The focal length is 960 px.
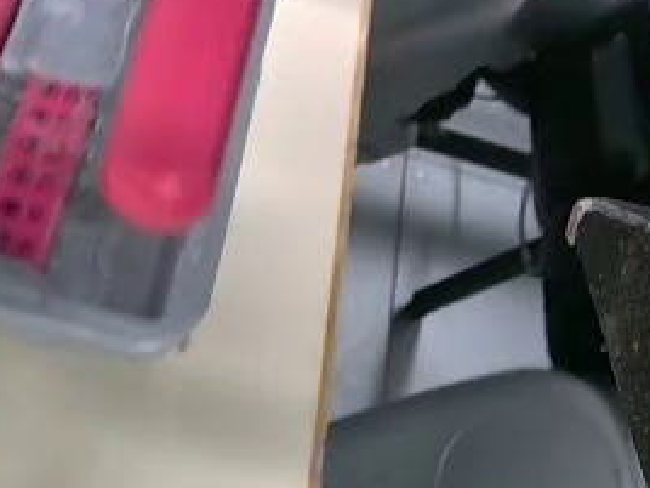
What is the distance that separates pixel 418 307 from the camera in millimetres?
1051

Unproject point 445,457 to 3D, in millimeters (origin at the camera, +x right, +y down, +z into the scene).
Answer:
(36, 65, 312)

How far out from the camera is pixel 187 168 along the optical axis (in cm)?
15.2

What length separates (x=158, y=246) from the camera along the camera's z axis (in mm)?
212

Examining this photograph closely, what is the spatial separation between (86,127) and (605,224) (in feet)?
0.442

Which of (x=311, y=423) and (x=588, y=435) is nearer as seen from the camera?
(x=311, y=423)

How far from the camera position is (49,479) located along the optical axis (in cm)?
18.2

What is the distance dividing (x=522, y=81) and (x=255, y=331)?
10.33 inches

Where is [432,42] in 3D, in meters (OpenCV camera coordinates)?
(0.046, -0.088, 0.423)

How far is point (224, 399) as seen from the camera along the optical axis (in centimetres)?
20.2

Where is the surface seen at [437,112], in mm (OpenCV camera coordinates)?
(53, -63, 467)

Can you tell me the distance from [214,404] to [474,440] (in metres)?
0.130

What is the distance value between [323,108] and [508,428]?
119mm

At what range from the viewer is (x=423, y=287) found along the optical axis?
109.2 cm

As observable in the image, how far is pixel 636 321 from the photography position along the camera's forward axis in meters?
0.098

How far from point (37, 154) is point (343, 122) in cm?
8.4

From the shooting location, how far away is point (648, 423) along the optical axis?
96 millimetres

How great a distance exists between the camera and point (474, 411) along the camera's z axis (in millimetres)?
316

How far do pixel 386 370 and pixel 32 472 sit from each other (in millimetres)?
860
